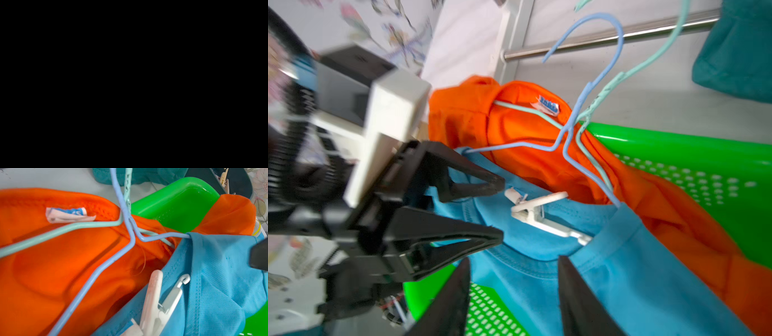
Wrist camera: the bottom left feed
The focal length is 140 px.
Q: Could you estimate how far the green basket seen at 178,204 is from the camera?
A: Maybe 0.184 m.
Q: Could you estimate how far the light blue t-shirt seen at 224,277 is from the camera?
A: Maybe 0.140 m.
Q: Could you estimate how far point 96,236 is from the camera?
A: Maybe 0.105 m.
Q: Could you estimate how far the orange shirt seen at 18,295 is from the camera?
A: Maybe 0.073 m.
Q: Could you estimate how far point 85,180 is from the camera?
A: Maybe 0.238 m.
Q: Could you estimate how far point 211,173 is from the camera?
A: Maybe 0.281 m.
